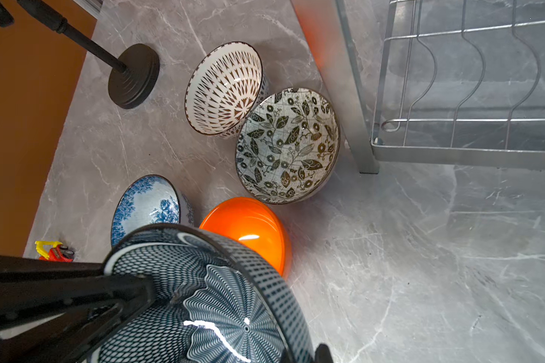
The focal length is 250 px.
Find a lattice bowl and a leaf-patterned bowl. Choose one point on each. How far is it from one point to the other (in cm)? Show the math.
Lattice bowl: pixel (229, 82), depth ≈ 34.2 cm
Leaf-patterned bowl: pixel (289, 140), depth ≈ 30.3 cm
Difference across the image ≈ 11.9 cm
Depth difference = 34.2 - 30.3 = 3.9 cm
Straight-line distance = sqrt(difference across the image^2 + depth difference^2) = sqrt(11.9^2 + 3.9^2) = 12.5 cm
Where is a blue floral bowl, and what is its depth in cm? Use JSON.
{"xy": [151, 203], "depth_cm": 35.1}
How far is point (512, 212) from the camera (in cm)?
22.3
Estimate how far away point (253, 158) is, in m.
0.289
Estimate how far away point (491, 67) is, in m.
0.251
